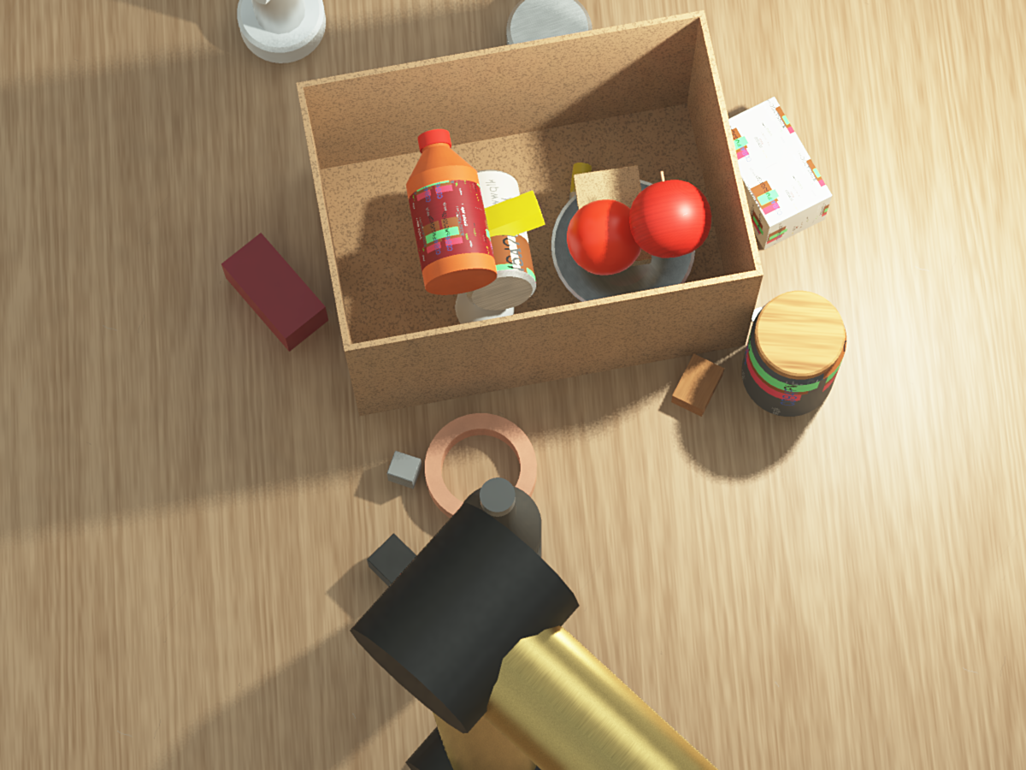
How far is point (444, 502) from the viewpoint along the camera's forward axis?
8.686ft

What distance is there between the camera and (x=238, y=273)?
8.824 feet

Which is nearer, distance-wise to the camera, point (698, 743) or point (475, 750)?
point (475, 750)

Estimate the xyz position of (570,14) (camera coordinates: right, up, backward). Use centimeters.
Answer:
(5.7, 36.7, -277.1)

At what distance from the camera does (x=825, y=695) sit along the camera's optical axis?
8.593ft

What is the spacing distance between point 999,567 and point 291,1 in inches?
34.19

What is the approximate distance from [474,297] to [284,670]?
39.3 centimetres

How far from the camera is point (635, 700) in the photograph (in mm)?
1917

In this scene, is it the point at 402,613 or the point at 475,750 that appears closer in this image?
the point at 402,613

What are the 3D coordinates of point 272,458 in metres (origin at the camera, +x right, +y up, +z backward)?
(-0.231, -0.070, -2.685)

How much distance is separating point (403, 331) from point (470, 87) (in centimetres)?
25.2

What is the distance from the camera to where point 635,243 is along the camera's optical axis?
2606 mm

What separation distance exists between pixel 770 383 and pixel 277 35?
607 mm

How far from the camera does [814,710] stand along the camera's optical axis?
102.98 inches

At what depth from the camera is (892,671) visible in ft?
8.613

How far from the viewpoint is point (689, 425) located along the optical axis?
2.691 m

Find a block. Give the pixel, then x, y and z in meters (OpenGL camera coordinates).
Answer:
(403, 470), at (-0.103, -0.081, -2.650)

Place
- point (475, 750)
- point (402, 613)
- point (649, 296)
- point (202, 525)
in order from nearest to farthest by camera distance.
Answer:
1. point (402, 613)
2. point (475, 750)
3. point (649, 296)
4. point (202, 525)
